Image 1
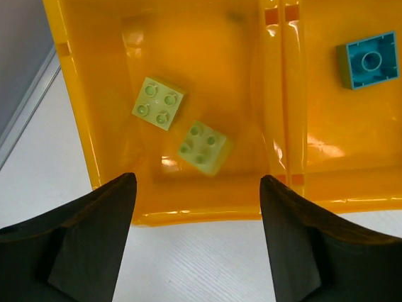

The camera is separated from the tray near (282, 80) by 14.3 cm.
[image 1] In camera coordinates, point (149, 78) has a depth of 20.7 cm.
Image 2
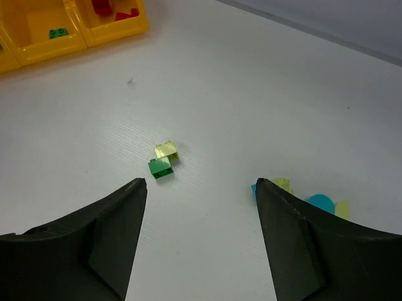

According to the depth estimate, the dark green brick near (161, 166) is 37.6 cm from the camera.
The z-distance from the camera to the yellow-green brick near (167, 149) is 38.6 cm.
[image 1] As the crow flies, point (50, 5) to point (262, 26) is 11.0 cm.
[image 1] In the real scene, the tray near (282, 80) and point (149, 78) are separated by 10.4 cm, point to point.
